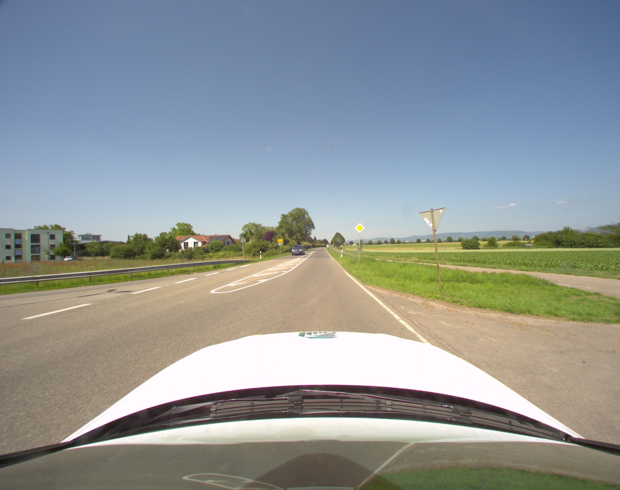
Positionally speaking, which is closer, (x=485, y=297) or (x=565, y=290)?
(x=485, y=297)

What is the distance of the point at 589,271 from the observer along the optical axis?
1274 cm

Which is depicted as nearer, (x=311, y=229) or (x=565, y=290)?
(x=565, y=290)

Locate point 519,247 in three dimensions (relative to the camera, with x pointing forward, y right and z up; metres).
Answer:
(69.96, 61.87, -0.99)

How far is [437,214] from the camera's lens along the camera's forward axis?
25.4 ft

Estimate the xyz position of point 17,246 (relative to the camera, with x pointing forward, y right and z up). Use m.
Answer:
(60.22, -76.98, -0.72)

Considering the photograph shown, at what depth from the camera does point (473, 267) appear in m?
18.5

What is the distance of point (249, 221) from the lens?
62624 mm

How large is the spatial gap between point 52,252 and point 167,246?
3536 cm

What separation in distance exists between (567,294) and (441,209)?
196 inches

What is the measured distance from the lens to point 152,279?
47.0 feet

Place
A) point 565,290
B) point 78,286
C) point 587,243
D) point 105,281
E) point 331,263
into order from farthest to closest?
point 587,243 → point 331,263 → point 105,281 → point 78,286 → point 565,290

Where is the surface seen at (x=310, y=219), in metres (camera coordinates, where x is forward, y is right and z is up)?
(77.25, -1.37, 7.89)

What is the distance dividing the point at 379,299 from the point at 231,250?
55.6 m

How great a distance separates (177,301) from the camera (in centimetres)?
685

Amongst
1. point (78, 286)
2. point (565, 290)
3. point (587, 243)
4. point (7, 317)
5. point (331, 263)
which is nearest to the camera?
point (7, 317)

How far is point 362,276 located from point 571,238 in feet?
258

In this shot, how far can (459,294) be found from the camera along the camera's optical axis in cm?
694

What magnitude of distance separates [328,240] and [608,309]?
211 feet

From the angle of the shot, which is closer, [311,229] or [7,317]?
[7,317]

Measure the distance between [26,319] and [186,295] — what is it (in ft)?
11.6

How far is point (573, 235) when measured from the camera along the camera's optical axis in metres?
58.8

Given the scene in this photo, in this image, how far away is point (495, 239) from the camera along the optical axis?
7296 cm
